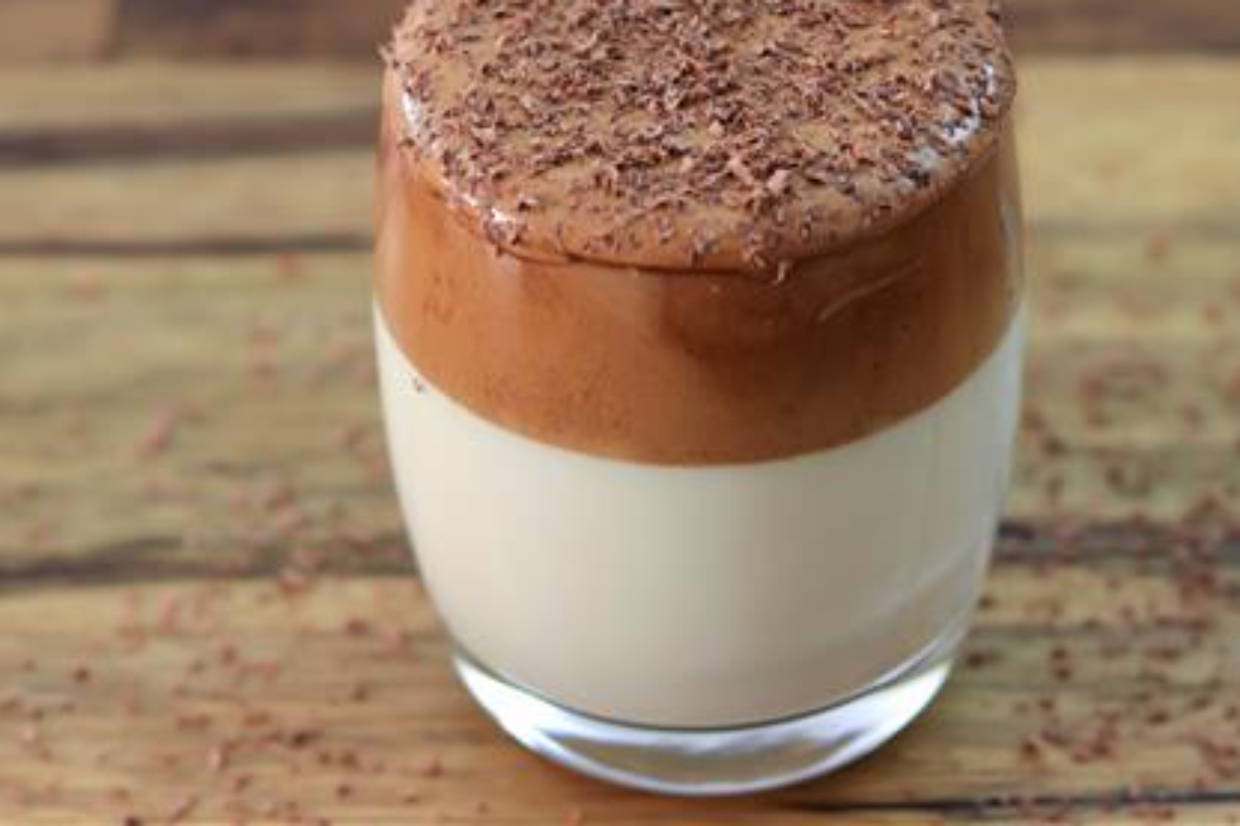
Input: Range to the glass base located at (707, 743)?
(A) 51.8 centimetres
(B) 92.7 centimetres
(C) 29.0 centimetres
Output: (A)
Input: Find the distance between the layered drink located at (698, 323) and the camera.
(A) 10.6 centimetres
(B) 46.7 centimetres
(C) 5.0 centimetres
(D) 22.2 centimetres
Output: (B)
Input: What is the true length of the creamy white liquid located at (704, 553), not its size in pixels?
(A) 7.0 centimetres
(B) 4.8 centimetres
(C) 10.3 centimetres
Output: (A)
